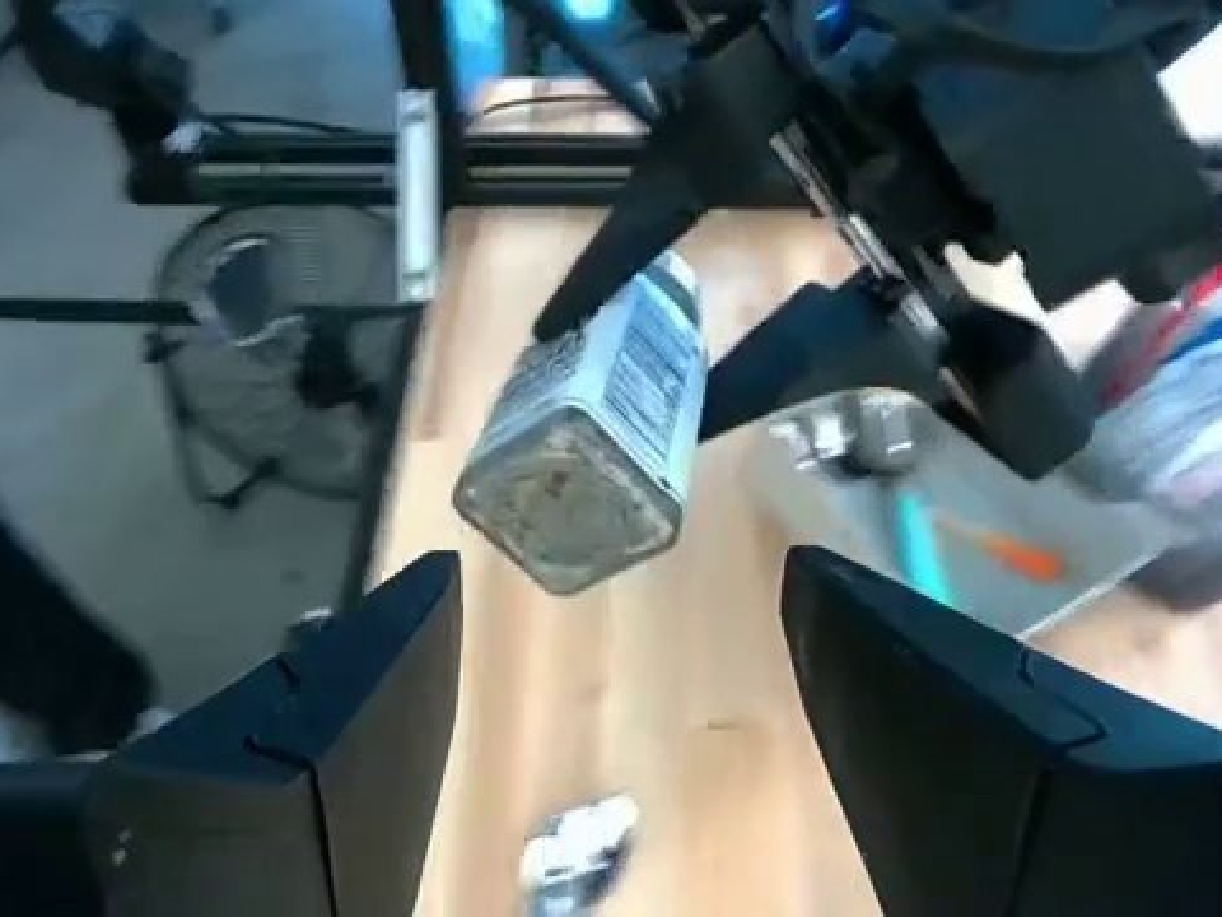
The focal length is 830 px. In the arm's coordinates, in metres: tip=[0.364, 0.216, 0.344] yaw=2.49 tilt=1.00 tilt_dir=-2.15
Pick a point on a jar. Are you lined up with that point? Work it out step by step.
Jar: at (579, 436)
Spot straight below the gripper: below the image
Gap right in the image ~ -0.012 m
Gap up in the image ~ 0.062 m
Image right, in the arm's axes = (cos(yaw), sin(yaw)) = (cos(2.49), sin(2.49)) = (-0.795, 0.606)
Image up, in the arm's axes = (-sin(yaw), cos(yaw)) = (-0.606, -0.795)
Move = gap right * image right + gap up * image up = -0.012 * (-0.795, 0.606) + 0.062 * (-0.606, -0.795) = (-0.028, -0.057) m
Goal = tip + move = (0.364, 0.216) + (-0.028, -0.057) = (0.336, 0.159) m
Distance to move = sqrt((-0.028)**2 + (-0.057)**2) = 0.064 m
Lined up (within 0.02 m)? 0.064 >= 0.02, so no
